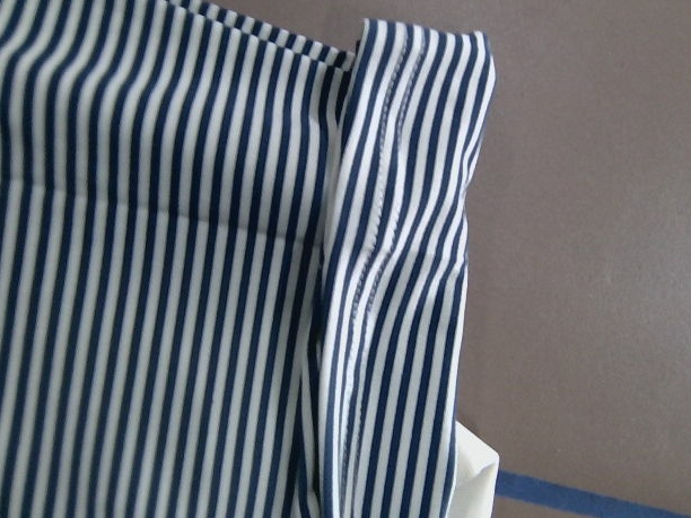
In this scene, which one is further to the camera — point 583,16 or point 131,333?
point 583,16

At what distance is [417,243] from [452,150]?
0.121ft

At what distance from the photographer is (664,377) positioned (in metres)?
0.22

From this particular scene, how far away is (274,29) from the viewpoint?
0.610 feet

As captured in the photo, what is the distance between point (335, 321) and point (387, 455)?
51 mm

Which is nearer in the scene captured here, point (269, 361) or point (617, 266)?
point (269, 361)

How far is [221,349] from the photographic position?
0.581ft

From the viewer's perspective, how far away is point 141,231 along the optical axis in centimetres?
17.3

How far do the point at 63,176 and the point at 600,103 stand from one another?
0.21 meters

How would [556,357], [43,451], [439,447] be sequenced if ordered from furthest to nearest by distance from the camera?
1. [556,357]
2. [439,447]
3. [43,451]

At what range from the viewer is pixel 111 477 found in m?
0.17

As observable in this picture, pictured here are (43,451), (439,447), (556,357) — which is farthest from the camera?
(556,357)

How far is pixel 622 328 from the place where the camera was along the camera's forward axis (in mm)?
218

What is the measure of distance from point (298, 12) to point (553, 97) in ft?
0.35

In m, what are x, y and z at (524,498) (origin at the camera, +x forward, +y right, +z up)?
(0.205, 0.070, -0.094)

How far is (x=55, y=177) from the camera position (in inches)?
6.57

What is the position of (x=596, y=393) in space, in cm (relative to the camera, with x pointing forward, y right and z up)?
(21.5, 10.3, -5.5)

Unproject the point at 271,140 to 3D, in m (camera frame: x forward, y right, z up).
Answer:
(0.178, -0.025, 0.040)

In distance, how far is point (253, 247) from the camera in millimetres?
181

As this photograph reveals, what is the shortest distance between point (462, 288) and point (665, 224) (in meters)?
0.10

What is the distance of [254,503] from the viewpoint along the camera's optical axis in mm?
178

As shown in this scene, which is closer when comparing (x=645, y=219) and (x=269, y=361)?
(x=269, y=361)

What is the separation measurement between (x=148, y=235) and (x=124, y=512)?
0.297 ft
